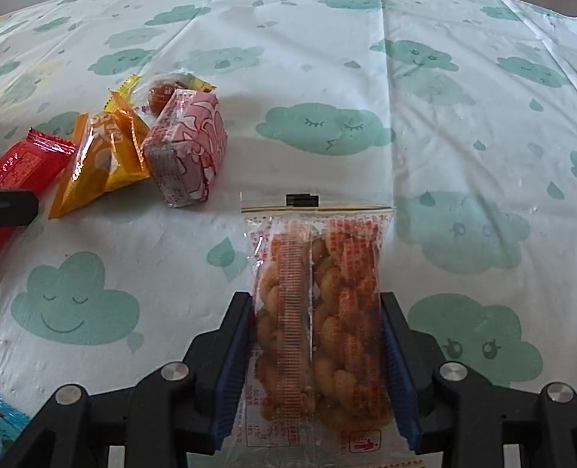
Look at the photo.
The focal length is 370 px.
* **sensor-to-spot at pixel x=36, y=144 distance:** 0.175 m
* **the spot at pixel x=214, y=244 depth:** 0.151 m
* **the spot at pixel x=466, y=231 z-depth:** 0.147 m
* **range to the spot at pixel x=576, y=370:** 0.104 m
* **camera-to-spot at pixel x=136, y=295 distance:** 0.138 m
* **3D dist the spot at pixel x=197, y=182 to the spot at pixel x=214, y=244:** 0.027 m
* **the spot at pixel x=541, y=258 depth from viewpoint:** 0.135 m
